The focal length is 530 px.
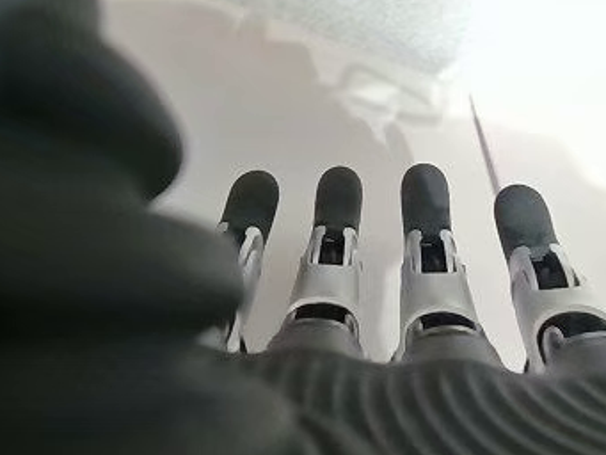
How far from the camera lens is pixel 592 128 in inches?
21.12

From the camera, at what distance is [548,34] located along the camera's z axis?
0.51m

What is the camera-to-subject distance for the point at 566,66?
52.0 cm

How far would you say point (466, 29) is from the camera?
52.5 cm

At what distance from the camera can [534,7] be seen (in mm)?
505

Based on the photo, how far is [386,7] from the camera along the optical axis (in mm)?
533

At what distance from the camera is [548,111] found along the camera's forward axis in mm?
539

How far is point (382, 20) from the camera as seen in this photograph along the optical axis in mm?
538

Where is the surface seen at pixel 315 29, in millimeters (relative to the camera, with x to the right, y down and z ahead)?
(13, -211, 554)

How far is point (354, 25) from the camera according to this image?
21.45 inches

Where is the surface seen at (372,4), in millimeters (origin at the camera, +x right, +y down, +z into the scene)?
(72, -231, 534)
